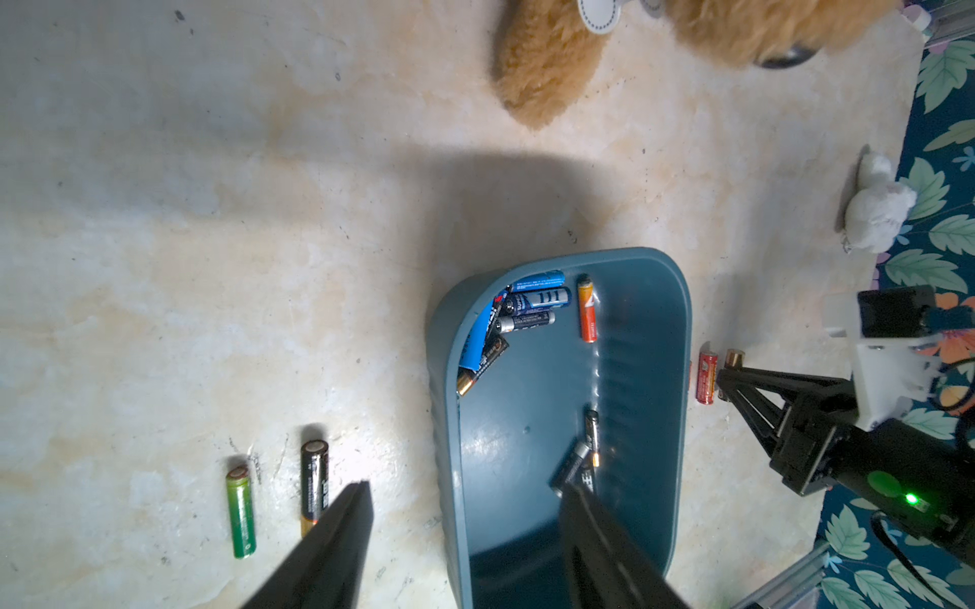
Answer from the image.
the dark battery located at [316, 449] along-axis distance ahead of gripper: 0.067 metres
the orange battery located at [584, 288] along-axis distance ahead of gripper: 0.160 metres
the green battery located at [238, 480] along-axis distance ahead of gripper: 0.051 metres
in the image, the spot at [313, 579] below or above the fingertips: below
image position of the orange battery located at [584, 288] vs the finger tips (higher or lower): higher
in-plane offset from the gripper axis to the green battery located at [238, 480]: left: 0.116 metres, down: 0.060 metres
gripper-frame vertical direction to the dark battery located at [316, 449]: down
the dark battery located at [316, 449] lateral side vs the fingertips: left
